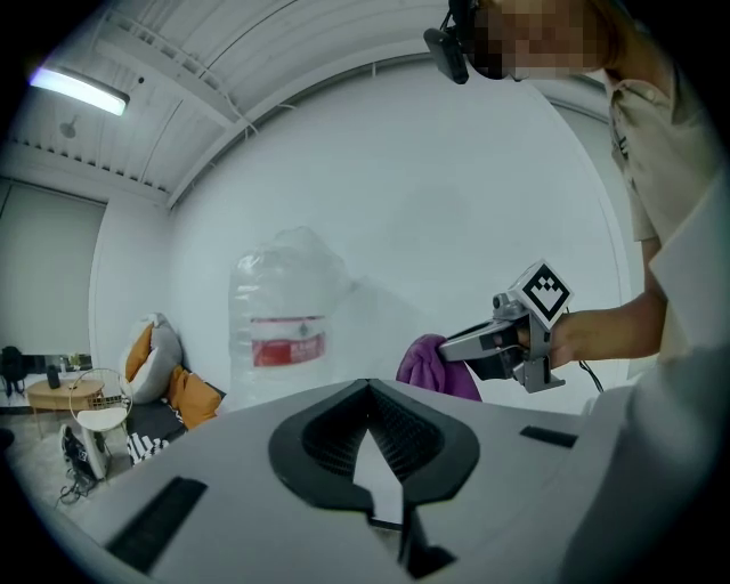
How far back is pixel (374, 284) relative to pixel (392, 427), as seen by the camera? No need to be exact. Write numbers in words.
Fifty-two centimetres

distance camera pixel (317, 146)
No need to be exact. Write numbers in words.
Seventy-nine centimetres

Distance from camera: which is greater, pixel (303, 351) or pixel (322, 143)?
Pixel (322, 143)

